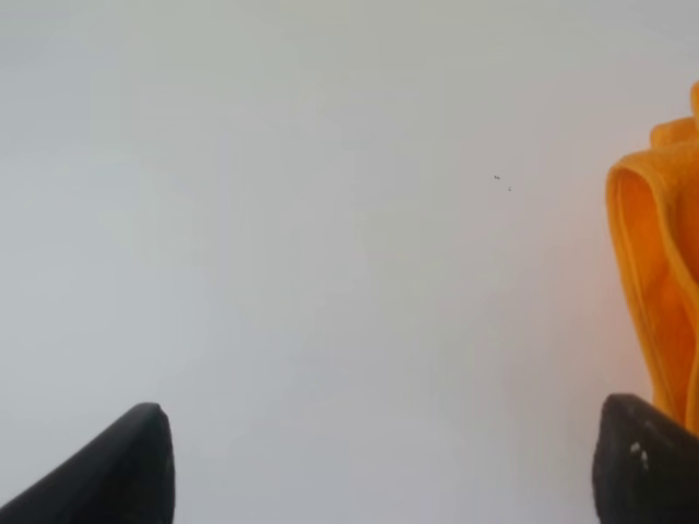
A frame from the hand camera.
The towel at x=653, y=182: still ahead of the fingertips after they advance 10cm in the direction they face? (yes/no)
Yes
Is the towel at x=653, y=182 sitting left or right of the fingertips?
Right
